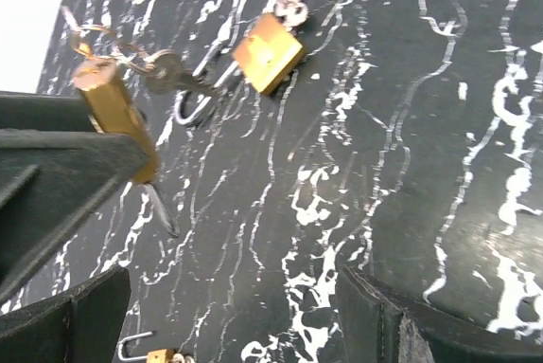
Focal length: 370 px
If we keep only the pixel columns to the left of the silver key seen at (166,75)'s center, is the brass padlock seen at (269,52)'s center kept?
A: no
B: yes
A: no
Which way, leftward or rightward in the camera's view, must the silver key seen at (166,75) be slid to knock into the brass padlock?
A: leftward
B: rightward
B: rightward
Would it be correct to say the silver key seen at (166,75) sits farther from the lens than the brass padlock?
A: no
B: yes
A: no
